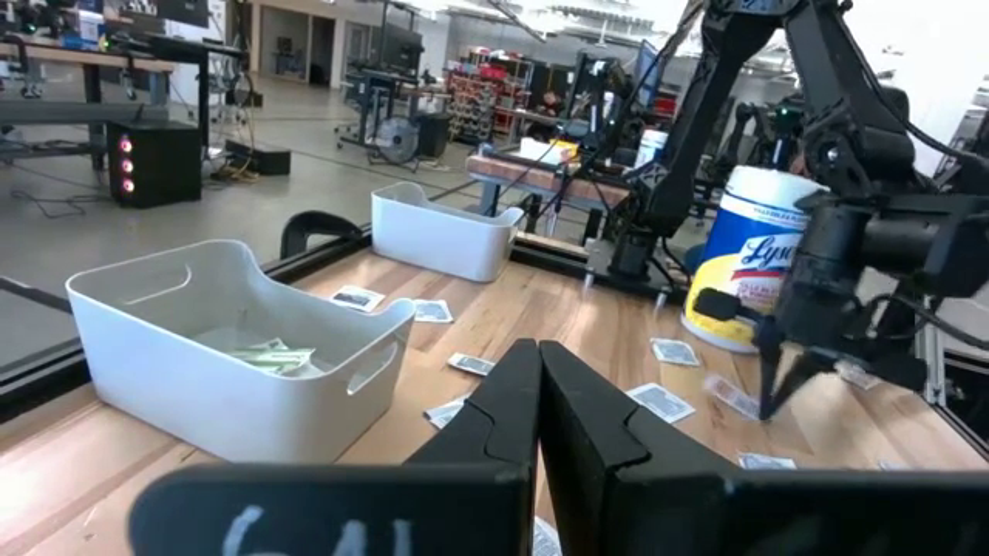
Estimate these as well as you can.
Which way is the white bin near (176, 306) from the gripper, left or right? Left
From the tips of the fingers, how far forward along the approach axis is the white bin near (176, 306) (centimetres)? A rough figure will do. 26 centimetres
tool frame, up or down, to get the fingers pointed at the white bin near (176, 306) Down
